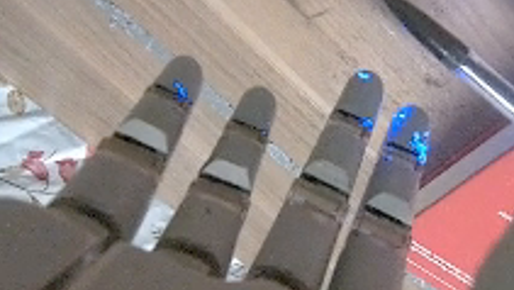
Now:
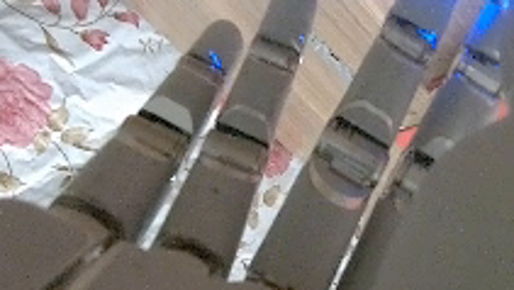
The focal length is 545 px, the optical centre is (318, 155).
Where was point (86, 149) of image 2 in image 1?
out of view
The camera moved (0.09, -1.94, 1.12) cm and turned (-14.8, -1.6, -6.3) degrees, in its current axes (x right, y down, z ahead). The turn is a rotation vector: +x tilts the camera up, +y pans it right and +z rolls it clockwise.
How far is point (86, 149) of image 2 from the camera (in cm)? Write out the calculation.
Same point in image 1: out of view, so can't triangulate
Depth ~ 53.2 cm
